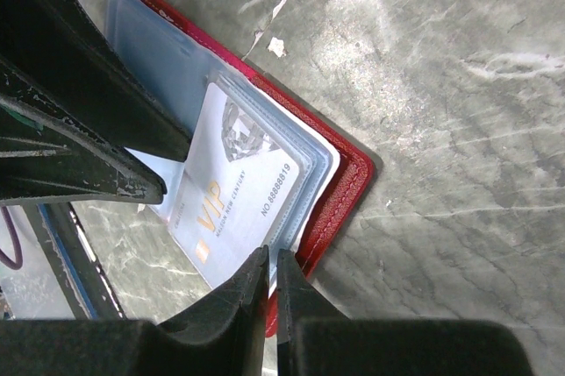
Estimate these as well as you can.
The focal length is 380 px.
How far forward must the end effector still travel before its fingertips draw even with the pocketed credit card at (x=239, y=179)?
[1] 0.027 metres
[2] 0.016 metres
[1]
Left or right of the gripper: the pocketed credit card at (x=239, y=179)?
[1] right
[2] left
[2]
